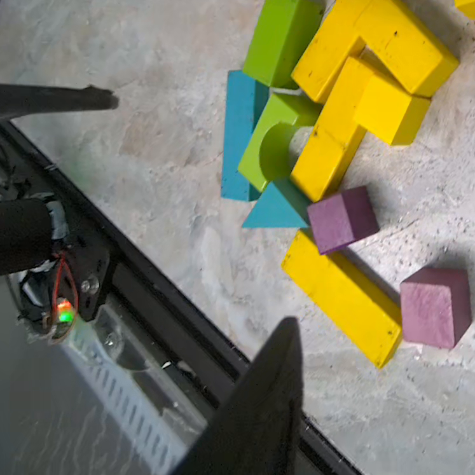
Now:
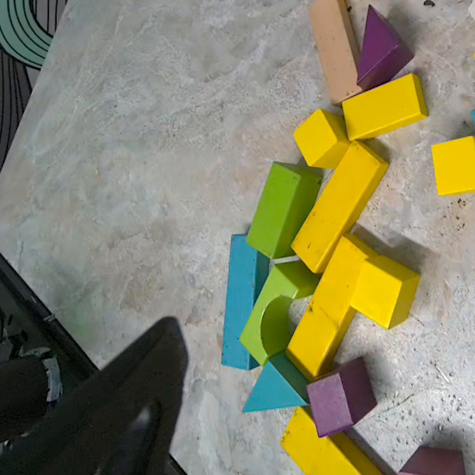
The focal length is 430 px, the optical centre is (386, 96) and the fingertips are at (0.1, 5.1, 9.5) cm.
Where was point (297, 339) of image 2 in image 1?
[299, 168]
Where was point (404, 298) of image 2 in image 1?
[413, 116]
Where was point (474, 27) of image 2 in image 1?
out of view
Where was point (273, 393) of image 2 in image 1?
[272, 213]
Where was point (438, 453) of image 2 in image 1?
[442, 271]
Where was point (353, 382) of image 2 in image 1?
[356, 206]
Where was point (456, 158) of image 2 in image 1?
out of view
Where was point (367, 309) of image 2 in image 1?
[374, 123]
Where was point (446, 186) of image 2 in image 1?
out of view
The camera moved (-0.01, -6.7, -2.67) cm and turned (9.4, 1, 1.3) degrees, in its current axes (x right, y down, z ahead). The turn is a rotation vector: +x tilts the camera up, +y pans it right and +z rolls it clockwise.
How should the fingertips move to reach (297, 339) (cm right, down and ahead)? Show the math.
Same point in image 1: (299, 168)
Lens distortion: small, but non-square pixels can throw off triangulation
Estimated depth ≈ 30.2 cm
Right of the camera ≈ -6.3 cm
Down from the camera ≈ 16.0 cm
Offset = (right, down, depth) - fingertips = (-6.3, 16.0, 30.2) - (0.1, 5.1, 9.5) = (-6.4, 10.9, 20.7) cm
If I closed now, would that point be between the fingertips? no
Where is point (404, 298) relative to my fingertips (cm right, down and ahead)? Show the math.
Same point in image 1: (413, 116)
Lens distortion: small, but non-square pixels can throw off triangulation
Estimated depth ≈ 27.4 cm
Right of the camera ≈ 1.2 cm
Down from the camera ≈ 12.0 cm
Offset = (right, down, depth) - fingertips = (1.2, 12.0, 27.4) - (0.1, 5.1, 9.5) = (1.1, 6.9, 17.9) cm
If I closed now, would that point be between the fingertips? no
